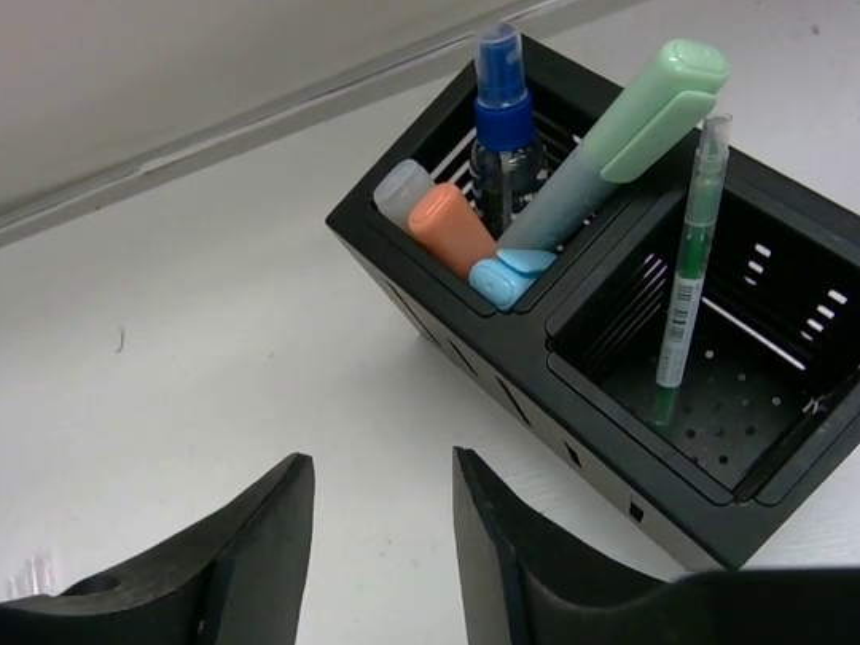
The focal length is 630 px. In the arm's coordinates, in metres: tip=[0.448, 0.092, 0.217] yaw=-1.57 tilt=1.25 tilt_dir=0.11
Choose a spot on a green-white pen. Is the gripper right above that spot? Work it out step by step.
Green-white pen: pixel (714, 145)
Where the gripper would land: (517, 548)
Error right in the image ≈ 0.092 m
Error up in the image ≈ 0.098 m
Image right, in the arm's axes = (cos(yaw), sin(yaw)) = (cos(-1.57), sin(-1.57)) = (0.001, -1.000)
Image up, in the arm's axes = (-sin(yaw), cos(yaw)) = (1.000, 0.001)
Move = error right · image right + error up · image up = 0.092 · (0.001, -1.000) + 0.098 · (1.000, 0.001) = (0.098, -0.092) m
New position = tip + move = (0.448, 0.092) + (0.098, -0.092) = (0.546, 0.000) m
Distance to move = √(0.098² + (-0.092)²) = 0.134 m
Lined up (within 0.02 m)? 0.134 ≥ 0.02, so no
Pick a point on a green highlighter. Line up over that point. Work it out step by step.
Green highlighter: pixel (672, 94)
Where the gripper would land: (517, 548)
Error right in the image ≈ 0.080 m
Error up in the image ≈ 0.101 m
Image right, in the arm's axes = (cos(yaw), sin(yaw)) = (cos(-1.57), sin(-1.57)) = (0.001, -1.000)
Image up, in the arm's axes = (-sin(yaw), cos(yaw)) = (1.000, 0.001)
Move = error right · image right + error up · image up = 0.080 · (0.001, -1.000) + 0.101 · (1.000, 0.001) = (0.101, -0.080) m
New position = tip + move = (0.448, 0.092) + (0.101, -0.080) = (0.549, 0.012) m
Distance to move = √(0.101² + (-0.080)²) = 0.129 m
Lined up to begin with (within 0.02 m)? 0.129 ≥ 0.02, so no
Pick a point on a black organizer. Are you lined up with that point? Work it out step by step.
Black organizer: pixel (800, 365)
Where the gripper would land: (517, 548)
Error right in the image ≈ 0.129 m
Error up in the image ≈ 0.062 m
Image right, in the arm's axes = (cos(yaw), sin(yaw)) = (cos(-1.57), sin(-1.57)) = (0.001, -1.000)
Image up, in the arm's axes = (-sin(yaw), cos(yaw)) = (1.000, 0.001)
Move = error right · image right + error up · image up = 0.129 · (0.001, -1.000) + 0.062 · (1.000, 0.001) = (0.062, -0.129) m
New position = tip + move = (0.448, 0.092) + (0.062, -0.129) = (0.510, -0.037) m
Distance to move = √(0.062² + (-0.129)²) = 0.143 m
Lined up (within 0.02 m)? 0.143 ≥ 0.02, so no
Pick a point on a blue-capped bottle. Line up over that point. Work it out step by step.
Blue-capped bottle: pixel (508, 153)
Where the gripper would land: (517, 548)
Error right in the image ≈ 0.027 m
Error up in the image ≈ 0.135 m
Image right, in the arm's axes = (cos(yaw), sin(yaw)) = (cos(-1.57), sin(-1.57)) = (0.001, -1.000)
Image up, in the arm's axes = (-sin(yaw), cos(yaw)) = (1.000, 0.001)
Move = error right · image right + error up · image up = 0.027 · (0.001, -1.000) + 0.135 · (1.000, 0.001) = (0.135, -0.027) m
New position = tip + move = (0.448, 0.092) + (0.135, -0.027) = (0.583, 0.065) m
Distance to move = √(0.135² + (-0.027)²) = 0.138 m
Lined up to begin with (within 0.02 m)? 0.138 ≥ 0.02, so no
